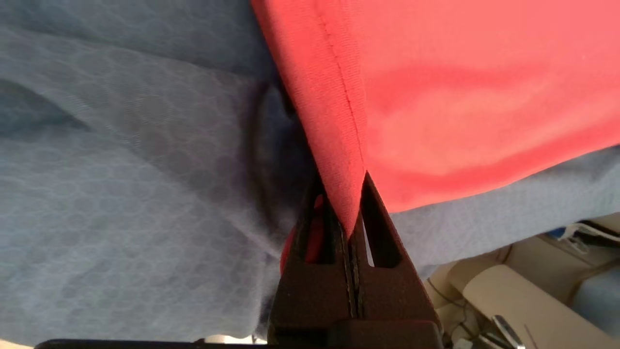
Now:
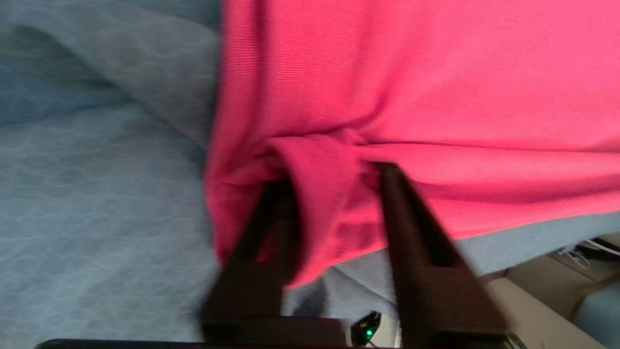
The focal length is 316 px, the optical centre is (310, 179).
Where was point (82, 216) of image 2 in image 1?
[58, 213]
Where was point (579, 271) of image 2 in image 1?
[578, 256]
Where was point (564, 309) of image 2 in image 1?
[561, 293]
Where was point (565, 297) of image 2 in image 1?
[563, 283]
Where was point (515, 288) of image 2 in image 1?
[514, 275]
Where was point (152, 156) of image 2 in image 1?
[116, 159]
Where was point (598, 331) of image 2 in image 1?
[595, 315]
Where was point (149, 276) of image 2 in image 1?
[124, 265]
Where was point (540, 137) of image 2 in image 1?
[495, 130]
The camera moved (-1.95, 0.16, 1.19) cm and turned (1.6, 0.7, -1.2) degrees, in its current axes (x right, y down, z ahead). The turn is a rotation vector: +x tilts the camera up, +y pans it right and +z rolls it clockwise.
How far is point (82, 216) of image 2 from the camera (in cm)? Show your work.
Match in image 1: (58, 213)
Lens distortion: small
Without the rotation = (58, 213) rotated by (-1.6, -0.7, 1.2) degrees = (50, 217)
Disparity in x = 50 − 82 = -32 px
Pixels from centre = 50 − 310 = -260 px
Depth = (focal length × move right − pixels from centre × move ahead) / disparity = (316 × (-1.95) − (-260) × 1.19) / (-32) = (-616.2 − (-309.4)) / (-32) = -306.8 / (-32) = 9.6 cm
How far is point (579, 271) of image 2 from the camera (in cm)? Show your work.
Match in image 1: (578, 256)
Lens distortion: small
Without the rotation = (578, 256) rotated by (-1.6, -0.7, 1.2) degrees = (572, 270)
Disparity in x = 572 − 579 = -7 px, too small to triangulate
Depth ≈ 117.7 cm
